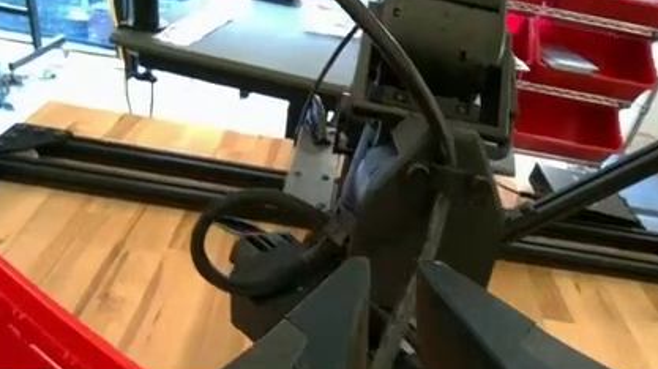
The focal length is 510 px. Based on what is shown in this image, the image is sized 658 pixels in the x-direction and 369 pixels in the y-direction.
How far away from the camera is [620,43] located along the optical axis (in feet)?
7.610

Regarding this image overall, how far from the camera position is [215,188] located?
53.8 centimetres

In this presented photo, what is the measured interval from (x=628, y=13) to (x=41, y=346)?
238.8 centimetres

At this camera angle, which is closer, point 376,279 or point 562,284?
point 376,279

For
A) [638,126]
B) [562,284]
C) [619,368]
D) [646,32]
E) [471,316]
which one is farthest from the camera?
[638,126]

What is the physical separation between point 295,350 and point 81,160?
0.549 metres

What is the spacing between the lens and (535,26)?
2.282 m

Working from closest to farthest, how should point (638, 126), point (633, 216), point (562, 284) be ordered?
1. point (562, 284)
2. point (633, 216)
3. point (638, 126)

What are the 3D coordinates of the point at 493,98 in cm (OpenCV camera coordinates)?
(8.5, -4.5, 26.3)

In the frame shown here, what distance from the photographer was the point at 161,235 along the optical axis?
483 millimetres

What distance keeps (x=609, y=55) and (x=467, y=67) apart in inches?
97.80

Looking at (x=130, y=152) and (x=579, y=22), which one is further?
(x=579, y=22)

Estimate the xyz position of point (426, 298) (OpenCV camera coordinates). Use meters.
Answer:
(0.018, 0.021, 0.091)

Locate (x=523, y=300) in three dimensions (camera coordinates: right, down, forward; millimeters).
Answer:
(187, 112, 482)

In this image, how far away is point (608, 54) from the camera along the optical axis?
2.344 metres

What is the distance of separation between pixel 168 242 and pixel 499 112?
0.333m

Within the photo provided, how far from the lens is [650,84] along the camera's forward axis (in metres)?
2.232

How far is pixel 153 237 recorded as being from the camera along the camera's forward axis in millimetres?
480

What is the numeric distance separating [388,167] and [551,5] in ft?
7.398

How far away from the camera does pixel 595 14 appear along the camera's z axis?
2103mm

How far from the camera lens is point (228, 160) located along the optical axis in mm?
609

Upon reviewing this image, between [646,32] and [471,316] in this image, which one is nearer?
[471,316]

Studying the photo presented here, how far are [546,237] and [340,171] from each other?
0.787 feet
